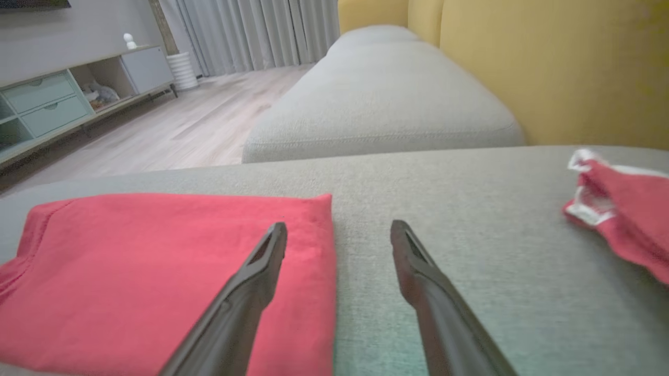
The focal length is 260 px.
greater camera distance (the point at (509, 28), the point at (153, 219)): the point at (509, 28)
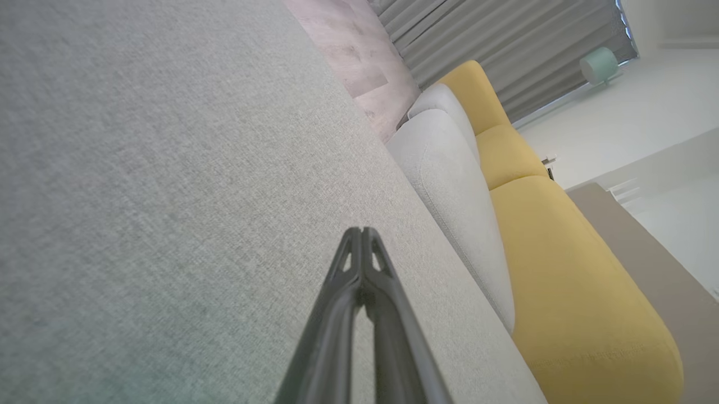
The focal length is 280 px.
greater camera distance (the point at (368, 33), the yellow cushion at (572, 292)): the point at (368, 33)
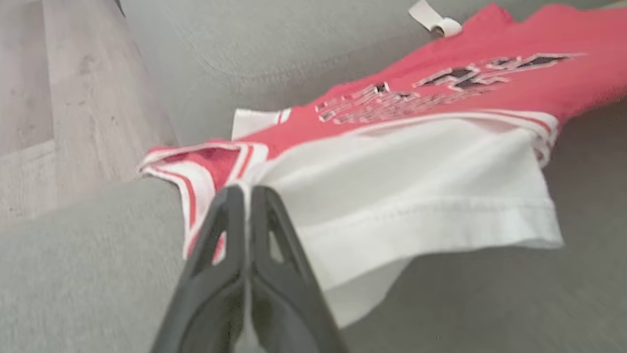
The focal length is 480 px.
greater camera distance (the point at (39, 99), the point at (599, 254)): the point at (39, 99)
